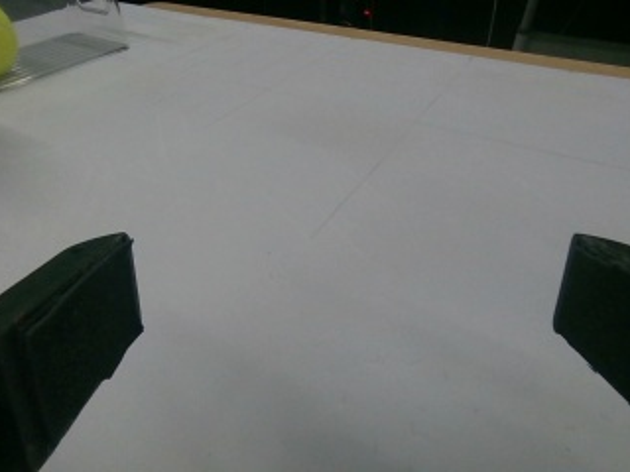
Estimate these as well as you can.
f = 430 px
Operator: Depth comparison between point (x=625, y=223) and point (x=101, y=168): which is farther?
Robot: Given point (x=625, y=223) and point (x=101, y=168), the farther one from the lens is point (x=101, y=168).
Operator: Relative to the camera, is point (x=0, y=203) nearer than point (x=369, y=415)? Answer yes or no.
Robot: No
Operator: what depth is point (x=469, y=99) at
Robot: The depth of point (x=469, y=99) is 0.313 metres.
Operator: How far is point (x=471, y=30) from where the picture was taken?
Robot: In this image, the depth of point (x=471, y=30) is roughly 1.516 metres.
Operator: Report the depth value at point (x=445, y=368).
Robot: Point (x=445, y=368) lies at roughly 0.145 metres from the camera.
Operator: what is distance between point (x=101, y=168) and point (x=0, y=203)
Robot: A string stretched from point (x=101, y=168) to point (x=0, y=203) would measure 0.053 metres.
